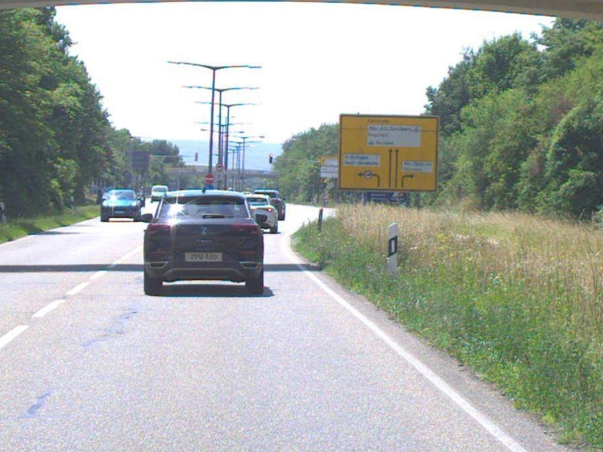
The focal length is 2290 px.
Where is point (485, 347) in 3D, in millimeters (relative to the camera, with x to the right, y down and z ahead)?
(1616, 1059, 20054)

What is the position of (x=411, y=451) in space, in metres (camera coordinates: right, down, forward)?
(0.64, 1.30, 13.29)

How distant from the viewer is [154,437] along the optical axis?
1401 centimetres

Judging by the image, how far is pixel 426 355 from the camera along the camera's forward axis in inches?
818

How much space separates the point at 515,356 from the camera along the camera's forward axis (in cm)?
1895

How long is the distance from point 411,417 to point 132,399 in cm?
238

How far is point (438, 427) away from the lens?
1458cm

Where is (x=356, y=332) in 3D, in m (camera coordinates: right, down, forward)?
(0.58, 1.11, 24.10)

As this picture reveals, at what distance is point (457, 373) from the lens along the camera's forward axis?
18.9m

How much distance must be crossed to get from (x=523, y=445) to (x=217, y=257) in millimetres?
18554

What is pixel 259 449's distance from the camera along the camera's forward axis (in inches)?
528

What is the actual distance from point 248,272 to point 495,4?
731 inches

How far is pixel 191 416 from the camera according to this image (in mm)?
15365

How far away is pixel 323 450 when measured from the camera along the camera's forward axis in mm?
13406

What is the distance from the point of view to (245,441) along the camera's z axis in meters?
13.9
